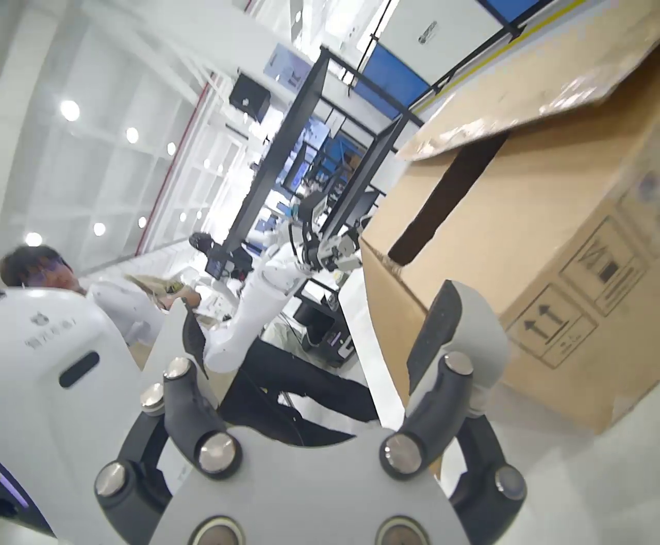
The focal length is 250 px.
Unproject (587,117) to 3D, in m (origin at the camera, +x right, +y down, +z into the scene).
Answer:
(0.147, -0.089, 0.126)

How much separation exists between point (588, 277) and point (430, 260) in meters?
0.09

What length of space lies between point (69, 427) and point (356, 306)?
22.44 inches

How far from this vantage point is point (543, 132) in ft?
0.50

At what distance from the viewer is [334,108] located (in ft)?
3.56

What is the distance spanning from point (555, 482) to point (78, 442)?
488 mm

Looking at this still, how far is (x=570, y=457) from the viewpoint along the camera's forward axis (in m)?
0.18

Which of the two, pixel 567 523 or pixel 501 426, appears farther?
pixel 501 426

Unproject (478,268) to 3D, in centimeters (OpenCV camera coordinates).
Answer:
(9.2, -0.2, 15.1)

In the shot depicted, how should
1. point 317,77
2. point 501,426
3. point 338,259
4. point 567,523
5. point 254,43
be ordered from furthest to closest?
point 254,43 → point 317,77 → point 338,259 → point 501,426 → point 567,523

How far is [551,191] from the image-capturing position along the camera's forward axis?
129mm

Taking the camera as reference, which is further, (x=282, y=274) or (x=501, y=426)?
(x=282, y=274)

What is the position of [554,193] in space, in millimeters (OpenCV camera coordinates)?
(122, -43, 127)

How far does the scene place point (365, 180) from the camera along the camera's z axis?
0.92 m

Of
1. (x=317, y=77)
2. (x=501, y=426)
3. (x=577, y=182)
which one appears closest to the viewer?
(x=577, y=182)

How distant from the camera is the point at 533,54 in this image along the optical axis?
190mm

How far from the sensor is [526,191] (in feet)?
0.47

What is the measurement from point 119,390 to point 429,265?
44.5 cm

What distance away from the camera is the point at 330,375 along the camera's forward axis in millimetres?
1033

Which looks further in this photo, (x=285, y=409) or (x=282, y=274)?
(x=285, y=409)

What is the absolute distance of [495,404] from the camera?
0.856ft

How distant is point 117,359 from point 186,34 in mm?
4340

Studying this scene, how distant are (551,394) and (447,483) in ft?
0.64
